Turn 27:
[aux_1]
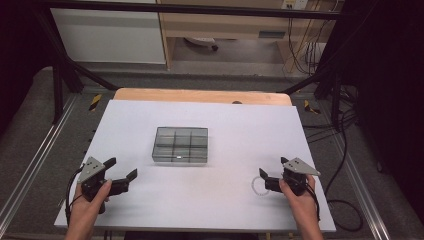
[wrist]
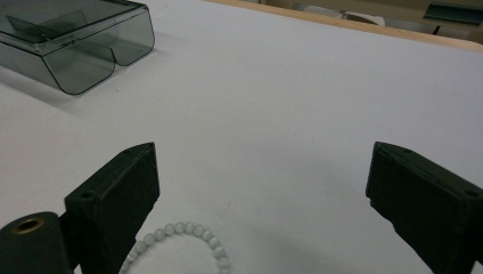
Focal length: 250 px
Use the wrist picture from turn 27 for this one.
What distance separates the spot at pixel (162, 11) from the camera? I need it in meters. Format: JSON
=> {"estimate_m": 0.387}
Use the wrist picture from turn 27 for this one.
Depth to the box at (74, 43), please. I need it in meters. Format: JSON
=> {"estimate_m": 0.206}
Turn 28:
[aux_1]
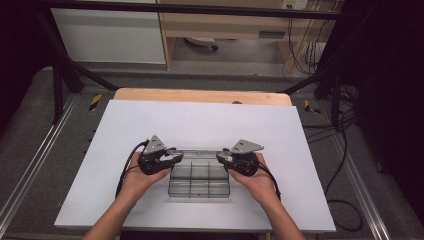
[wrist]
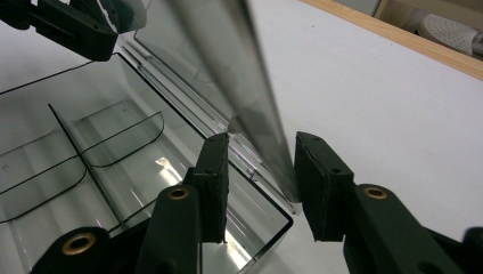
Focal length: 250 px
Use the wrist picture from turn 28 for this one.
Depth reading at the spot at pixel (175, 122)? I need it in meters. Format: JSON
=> {"estimate_m": 0.206}
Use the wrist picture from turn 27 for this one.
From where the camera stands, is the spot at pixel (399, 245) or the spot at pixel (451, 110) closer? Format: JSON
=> {"estimate": "spot at pixel (399, 245)"}
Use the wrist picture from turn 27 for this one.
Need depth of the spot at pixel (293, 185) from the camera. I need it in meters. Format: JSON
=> {"estimate_m": 0.161}
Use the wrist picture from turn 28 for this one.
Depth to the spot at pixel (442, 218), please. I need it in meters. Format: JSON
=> {"estimate_m": 0.164}
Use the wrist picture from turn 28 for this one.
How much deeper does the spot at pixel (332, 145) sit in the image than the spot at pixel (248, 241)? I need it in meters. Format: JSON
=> {"estimate_m": 0.051}
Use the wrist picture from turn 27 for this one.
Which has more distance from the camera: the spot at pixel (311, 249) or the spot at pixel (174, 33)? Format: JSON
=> {"estimate": "spot at pixel (174, 33)"}
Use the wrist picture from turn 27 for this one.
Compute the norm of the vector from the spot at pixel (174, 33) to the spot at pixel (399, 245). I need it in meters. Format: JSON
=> {"estimate_m": 0.324}
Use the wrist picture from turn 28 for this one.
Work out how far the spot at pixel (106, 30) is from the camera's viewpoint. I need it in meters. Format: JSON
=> {"estimate_m": 0.148}
